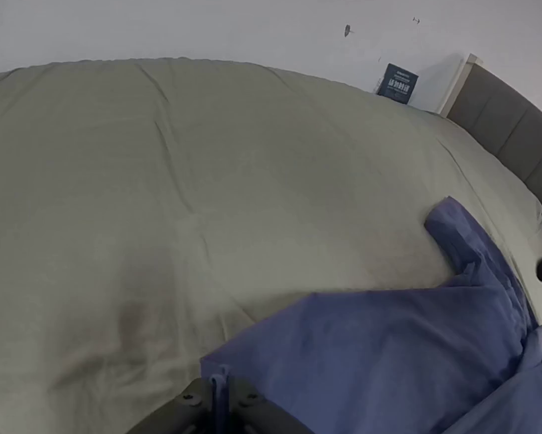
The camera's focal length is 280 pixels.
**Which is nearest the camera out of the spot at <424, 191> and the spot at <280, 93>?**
The spot at <424, 191>

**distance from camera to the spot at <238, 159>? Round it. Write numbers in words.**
Fourteen inches

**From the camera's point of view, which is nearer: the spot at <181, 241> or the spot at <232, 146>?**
The spot at <181, 241>

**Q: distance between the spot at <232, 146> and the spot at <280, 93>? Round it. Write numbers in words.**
Twelve inches

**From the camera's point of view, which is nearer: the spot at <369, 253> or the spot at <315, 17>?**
The spot at <369, 253>

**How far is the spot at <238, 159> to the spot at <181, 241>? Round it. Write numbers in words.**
Six inches

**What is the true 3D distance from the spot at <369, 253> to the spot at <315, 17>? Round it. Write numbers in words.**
Thirty-three inches

